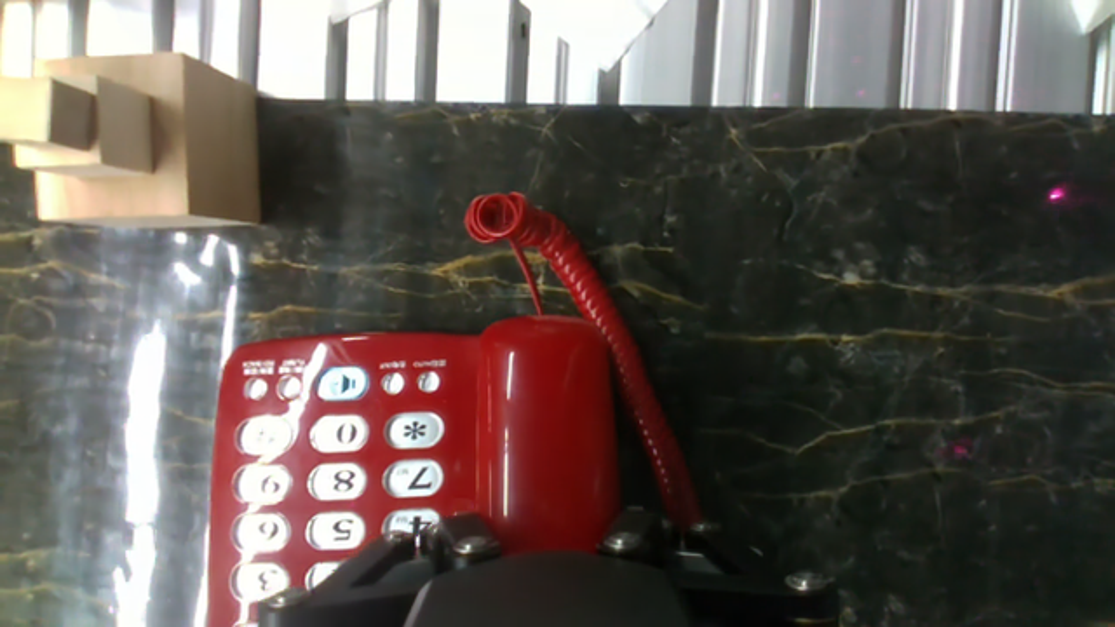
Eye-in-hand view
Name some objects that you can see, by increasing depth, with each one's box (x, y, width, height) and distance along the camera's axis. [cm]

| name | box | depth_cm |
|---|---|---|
| wooden block | [0, 78, 94, 72] | 24.0 |
| wooden block | [12, 77, 141, 101] | 27.3 |
| wooden block | [35, 52, 225, 176] | 30.3 |

